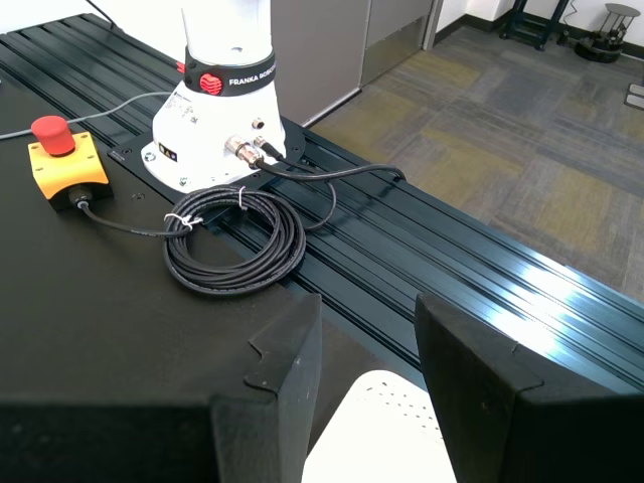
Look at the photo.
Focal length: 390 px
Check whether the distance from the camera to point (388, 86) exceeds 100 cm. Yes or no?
Yes.
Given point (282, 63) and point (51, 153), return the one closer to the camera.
point (51, 153)
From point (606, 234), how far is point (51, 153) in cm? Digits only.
188
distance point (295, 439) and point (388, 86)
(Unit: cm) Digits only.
252
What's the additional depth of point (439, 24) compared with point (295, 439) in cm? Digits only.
266
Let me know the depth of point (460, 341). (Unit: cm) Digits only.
8
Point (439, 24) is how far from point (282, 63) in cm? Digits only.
169
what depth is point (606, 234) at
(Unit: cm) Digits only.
162
